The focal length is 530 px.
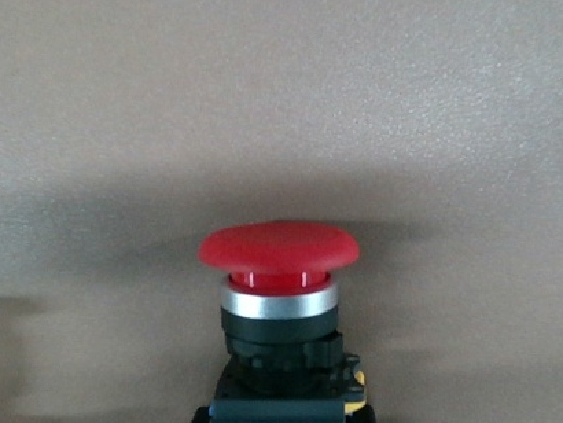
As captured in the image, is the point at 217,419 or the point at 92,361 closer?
the point at 217,419

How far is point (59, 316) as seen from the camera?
161 mm

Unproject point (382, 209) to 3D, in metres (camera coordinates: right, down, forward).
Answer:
(0.028, -0.001, 0.147)

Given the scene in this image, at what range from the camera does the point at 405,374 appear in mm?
150

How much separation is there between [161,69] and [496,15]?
0.09 m

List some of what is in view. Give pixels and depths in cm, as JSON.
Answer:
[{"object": "red button", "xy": [279, 323], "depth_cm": 13.1}]

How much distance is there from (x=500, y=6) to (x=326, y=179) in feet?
0.21

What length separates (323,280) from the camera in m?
0.14

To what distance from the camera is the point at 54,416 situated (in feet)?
0.54

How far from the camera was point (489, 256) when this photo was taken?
0.474 ft

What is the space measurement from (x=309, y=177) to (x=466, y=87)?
0.05 meters

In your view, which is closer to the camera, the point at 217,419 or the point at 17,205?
the point at 217,419

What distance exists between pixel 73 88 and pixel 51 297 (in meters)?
0.06

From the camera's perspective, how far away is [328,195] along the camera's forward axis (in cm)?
14.9

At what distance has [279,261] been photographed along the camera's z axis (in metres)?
0.13

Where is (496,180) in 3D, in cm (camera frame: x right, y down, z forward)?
(5.9, -0.9, 14.3)

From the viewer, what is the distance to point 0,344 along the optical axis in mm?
164
